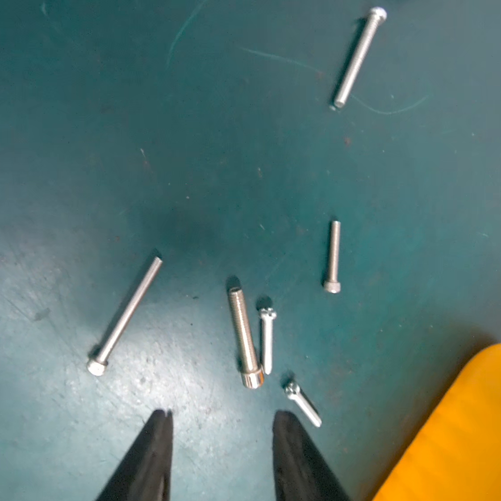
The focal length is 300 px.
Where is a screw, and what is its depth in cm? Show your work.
Position in the image: (250, 371)
Endpoints: (237, 287), (254, 388)
Size in pixels = √((254 - 237)² + (388 - 287)²) = 102 px
Physical size ≈ 5.1 cm
Depth = focal length × physical size / size in pixels = 300 × 5.1 / 102 = 15.0 cm
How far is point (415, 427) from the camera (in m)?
0.199
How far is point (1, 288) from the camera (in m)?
0.120
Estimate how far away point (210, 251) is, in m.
0.141
